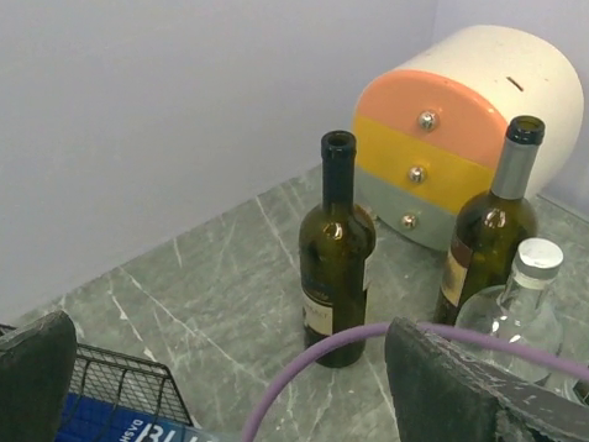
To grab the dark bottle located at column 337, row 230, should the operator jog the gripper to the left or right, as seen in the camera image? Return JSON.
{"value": "right"}
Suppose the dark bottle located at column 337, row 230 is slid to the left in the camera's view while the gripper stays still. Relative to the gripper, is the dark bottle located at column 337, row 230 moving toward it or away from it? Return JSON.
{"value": "toward it"}
